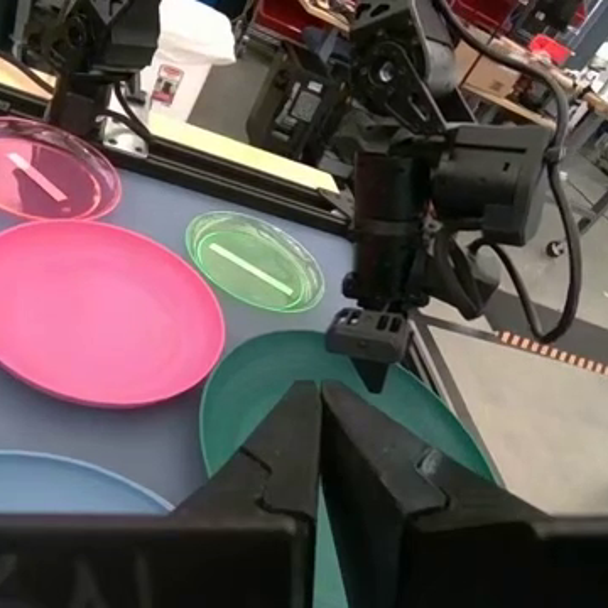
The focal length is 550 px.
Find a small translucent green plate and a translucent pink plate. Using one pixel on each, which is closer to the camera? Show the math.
Small translucent green plate: at (250, 259), depth ≈ 57.3 cm
Translucent pink plate: at (32, 169), depth ≈ 52.0 cm
Compare the depths: 52.0 < 57.3
Closer: translucent pink plate
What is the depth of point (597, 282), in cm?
349.4
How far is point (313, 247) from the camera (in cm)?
65.0
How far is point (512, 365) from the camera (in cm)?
233.7
